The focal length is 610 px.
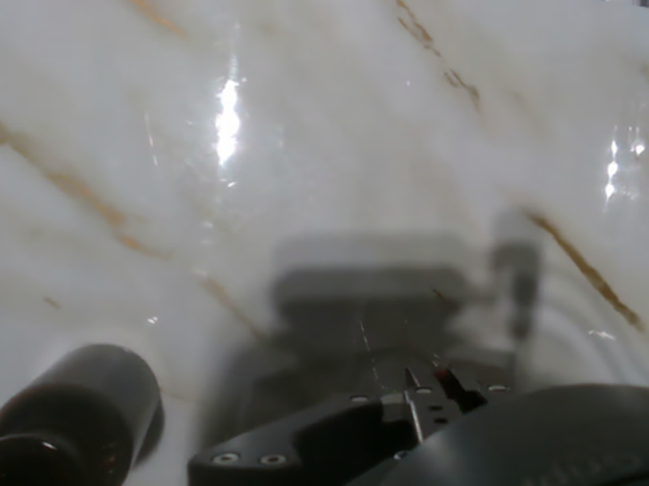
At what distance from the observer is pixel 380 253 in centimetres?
31.8

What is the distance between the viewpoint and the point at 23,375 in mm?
304

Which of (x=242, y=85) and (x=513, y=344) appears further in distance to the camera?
(x=513, y=344)

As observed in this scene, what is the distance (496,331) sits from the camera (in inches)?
12.91

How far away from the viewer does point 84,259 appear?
303 mm

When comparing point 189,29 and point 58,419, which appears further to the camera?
point 189,29

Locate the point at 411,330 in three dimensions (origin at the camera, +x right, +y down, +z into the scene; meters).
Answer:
(0.046, 0.046, 0.323)

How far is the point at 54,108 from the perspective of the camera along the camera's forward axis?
0.30 metres

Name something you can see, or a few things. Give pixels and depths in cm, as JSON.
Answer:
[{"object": "bottle", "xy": [66, 419], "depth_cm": 22.4}]

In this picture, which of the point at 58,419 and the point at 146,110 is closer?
the point at 58,419

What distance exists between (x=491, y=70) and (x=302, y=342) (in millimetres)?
172

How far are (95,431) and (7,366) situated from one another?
0.339 ft

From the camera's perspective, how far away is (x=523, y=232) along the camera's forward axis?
1.067 ft

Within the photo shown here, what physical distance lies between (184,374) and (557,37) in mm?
261

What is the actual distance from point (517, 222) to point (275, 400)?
15.9 centimetres

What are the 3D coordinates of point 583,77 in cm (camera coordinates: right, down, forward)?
(13.7, -8.8, 32.2)

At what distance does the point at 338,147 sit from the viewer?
1.023 feet

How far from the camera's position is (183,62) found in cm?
30.1
